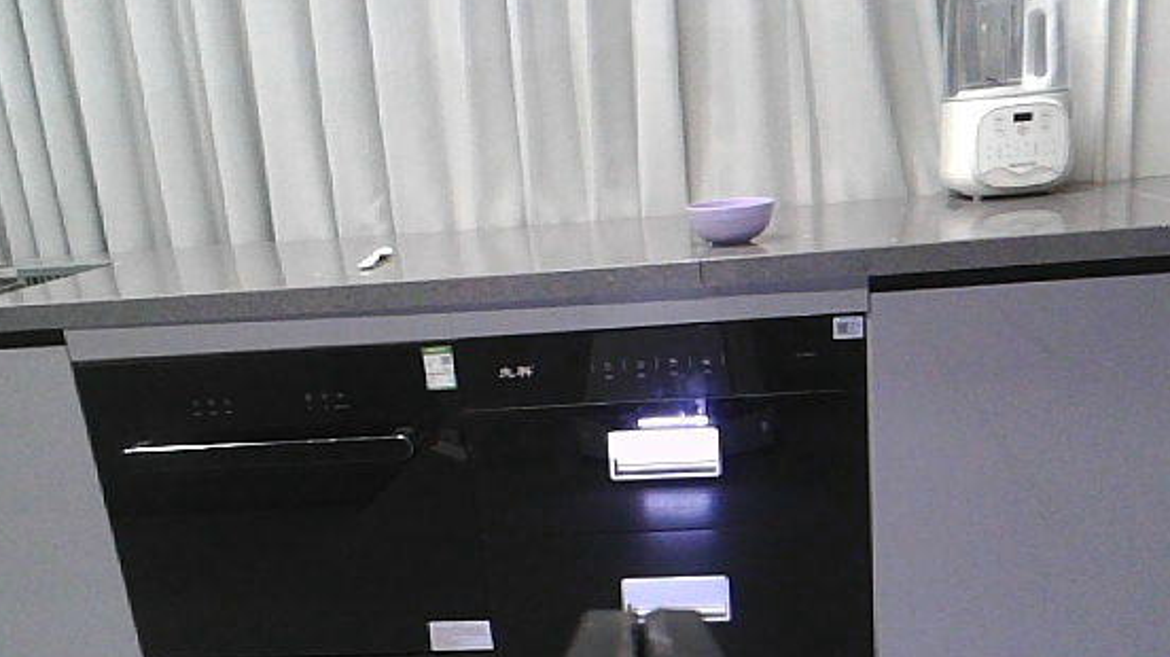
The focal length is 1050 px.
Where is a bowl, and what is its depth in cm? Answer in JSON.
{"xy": [732, 219], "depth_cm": 148.7}
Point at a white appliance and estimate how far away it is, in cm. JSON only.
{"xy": [1005, 109], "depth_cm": 171.2}
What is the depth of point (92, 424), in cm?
161.0
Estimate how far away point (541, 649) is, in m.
1.65
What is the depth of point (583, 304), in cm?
146.9
